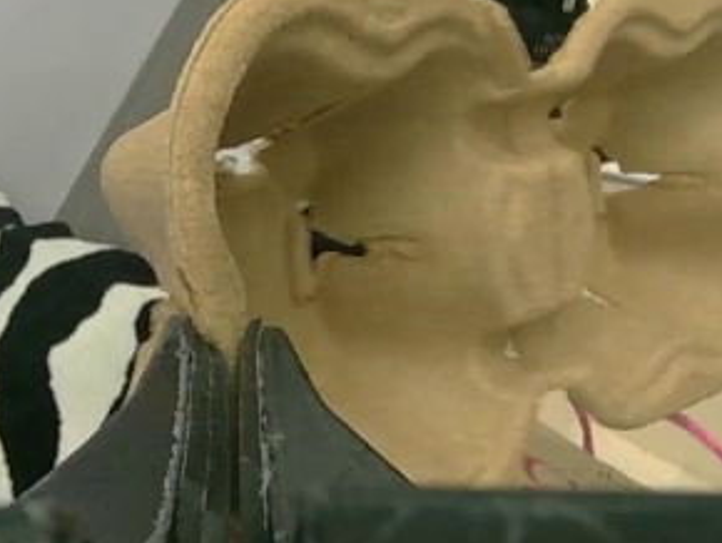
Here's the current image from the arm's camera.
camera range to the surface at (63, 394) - 61.9 cm
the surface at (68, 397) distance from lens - 61.8 cm
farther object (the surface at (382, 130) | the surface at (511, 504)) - The surface at (382, 130)
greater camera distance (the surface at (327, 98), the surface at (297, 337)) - The surface at (297, 337)
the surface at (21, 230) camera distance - 72.2 cm
